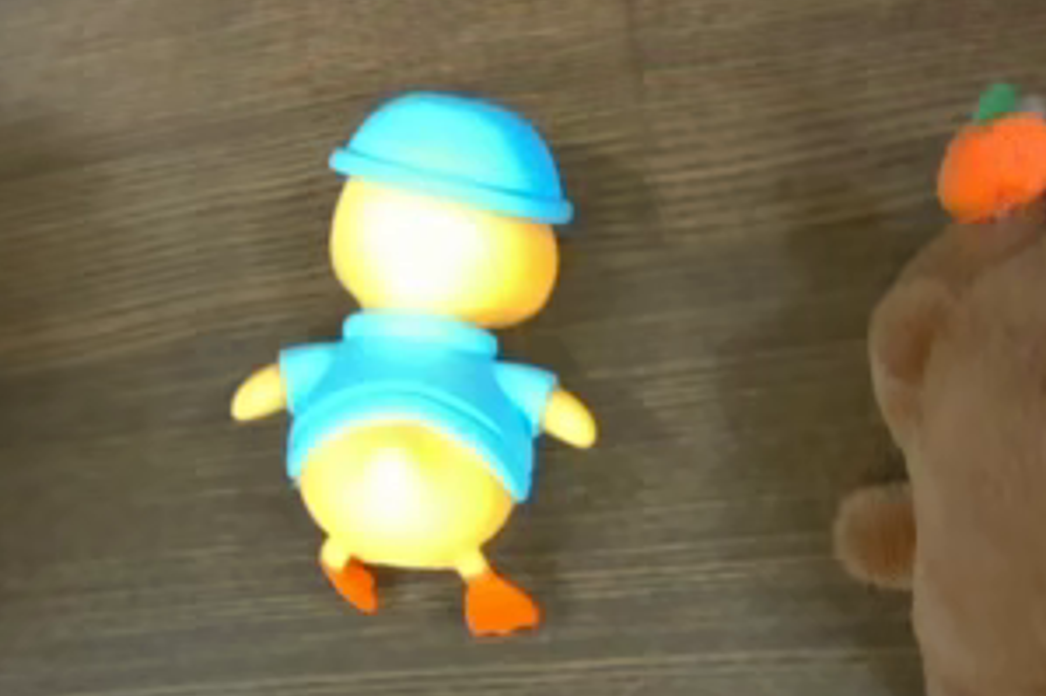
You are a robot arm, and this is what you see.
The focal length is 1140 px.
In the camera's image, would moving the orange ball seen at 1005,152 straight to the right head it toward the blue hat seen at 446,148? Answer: no
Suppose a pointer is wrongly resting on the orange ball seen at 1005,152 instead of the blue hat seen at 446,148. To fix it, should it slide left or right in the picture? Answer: left
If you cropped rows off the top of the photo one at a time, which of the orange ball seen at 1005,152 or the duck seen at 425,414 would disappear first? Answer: the orange ball
